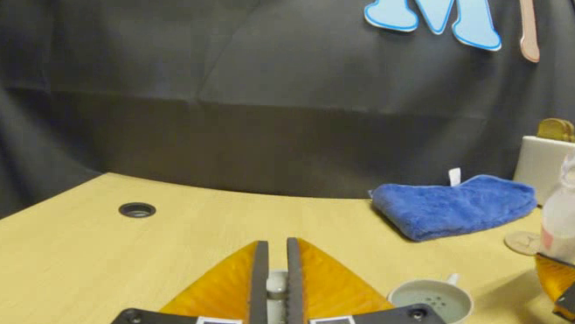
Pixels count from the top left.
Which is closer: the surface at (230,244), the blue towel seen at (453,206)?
the surface at (230,244)

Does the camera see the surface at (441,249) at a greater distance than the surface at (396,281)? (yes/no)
yes

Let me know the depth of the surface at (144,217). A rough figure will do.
36 cm

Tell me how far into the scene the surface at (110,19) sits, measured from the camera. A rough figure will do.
41 cm

